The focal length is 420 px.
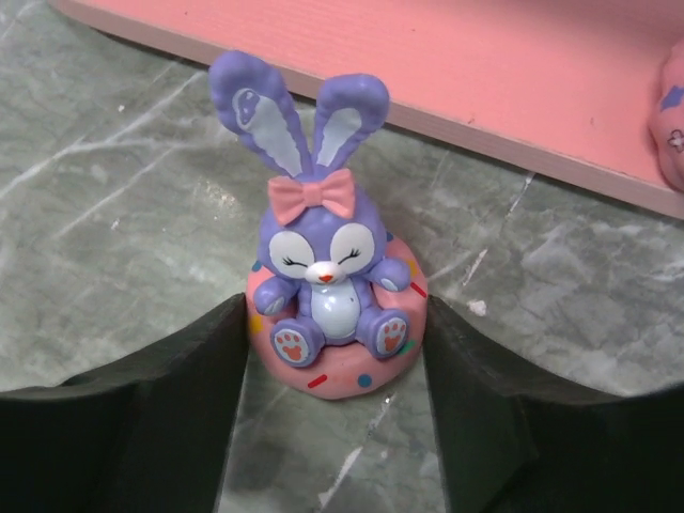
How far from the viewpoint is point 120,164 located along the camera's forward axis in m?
0.170

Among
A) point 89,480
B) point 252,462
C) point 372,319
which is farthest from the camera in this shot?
point 252,462

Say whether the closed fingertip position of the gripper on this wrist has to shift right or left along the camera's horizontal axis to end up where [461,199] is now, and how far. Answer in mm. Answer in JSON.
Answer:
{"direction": "right", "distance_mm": 48}

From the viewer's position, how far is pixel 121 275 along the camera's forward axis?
6.31 inches

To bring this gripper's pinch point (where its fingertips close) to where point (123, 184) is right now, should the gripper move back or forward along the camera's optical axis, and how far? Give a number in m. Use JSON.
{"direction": "forward", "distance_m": 0.018}

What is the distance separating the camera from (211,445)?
0.353 feet

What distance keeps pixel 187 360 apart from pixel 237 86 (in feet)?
0.196

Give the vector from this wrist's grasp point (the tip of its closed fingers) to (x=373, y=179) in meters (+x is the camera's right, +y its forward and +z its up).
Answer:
(0.014, 0.015, 0.048)

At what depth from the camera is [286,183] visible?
0.342ft

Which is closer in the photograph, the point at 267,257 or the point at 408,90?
the point at 267,257

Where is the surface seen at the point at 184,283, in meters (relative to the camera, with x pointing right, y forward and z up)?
(-0.063, 0.159, -0.011)

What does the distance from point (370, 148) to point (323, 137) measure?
0.218 feet

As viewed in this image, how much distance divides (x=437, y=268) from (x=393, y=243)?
2.9 cm

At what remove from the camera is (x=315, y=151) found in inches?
4.20

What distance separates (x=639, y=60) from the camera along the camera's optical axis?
0.138 meters

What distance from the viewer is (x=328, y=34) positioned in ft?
0.476

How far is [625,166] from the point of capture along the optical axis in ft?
0.432

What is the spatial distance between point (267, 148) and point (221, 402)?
0.230 ft

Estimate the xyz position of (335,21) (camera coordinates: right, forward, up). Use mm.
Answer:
(-5, 146, 81)

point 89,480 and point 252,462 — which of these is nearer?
point 89,480

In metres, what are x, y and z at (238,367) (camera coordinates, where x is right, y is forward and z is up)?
(-0.035, 0.131, -0.035)

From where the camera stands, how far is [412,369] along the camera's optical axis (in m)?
0.150

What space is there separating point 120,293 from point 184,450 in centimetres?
9.0

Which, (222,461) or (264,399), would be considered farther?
(264,399)

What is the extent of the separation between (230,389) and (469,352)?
7.1 cm

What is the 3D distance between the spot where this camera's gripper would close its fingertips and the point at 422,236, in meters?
0.042

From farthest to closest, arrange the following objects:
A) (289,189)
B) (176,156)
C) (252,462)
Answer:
(176,156)
(252,462)
(289,189)
